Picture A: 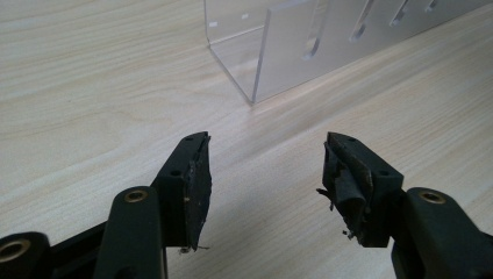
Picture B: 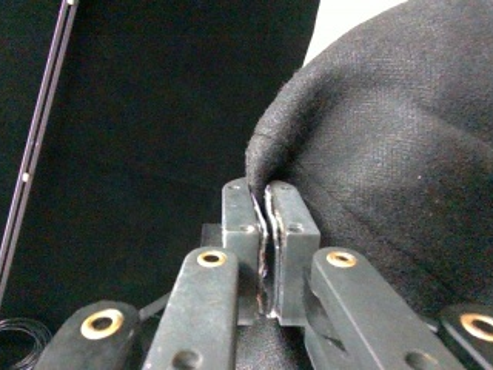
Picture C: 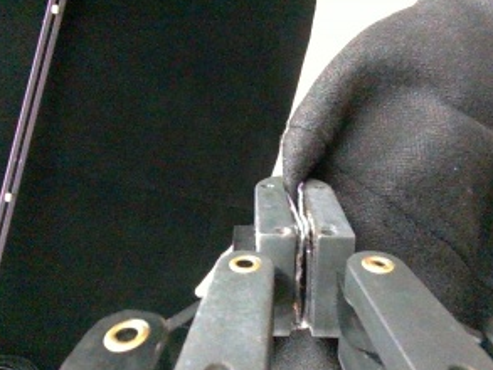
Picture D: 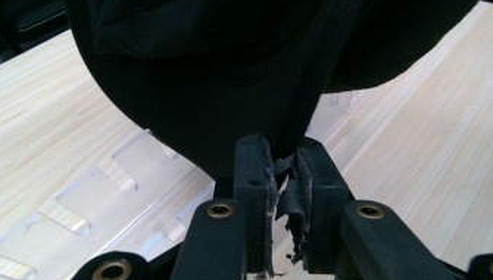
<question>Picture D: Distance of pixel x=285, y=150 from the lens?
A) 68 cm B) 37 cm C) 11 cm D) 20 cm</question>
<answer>C) 11 cm</answer>
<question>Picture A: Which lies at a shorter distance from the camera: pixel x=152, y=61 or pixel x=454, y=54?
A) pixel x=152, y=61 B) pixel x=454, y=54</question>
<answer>A) pixel x=152, y=61</answer>
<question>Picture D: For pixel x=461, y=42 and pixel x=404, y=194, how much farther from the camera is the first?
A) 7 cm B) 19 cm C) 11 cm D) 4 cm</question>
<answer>C) 11 cm</answer>
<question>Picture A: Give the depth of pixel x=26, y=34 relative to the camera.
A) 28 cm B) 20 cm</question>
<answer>B) 20 cm</answer>
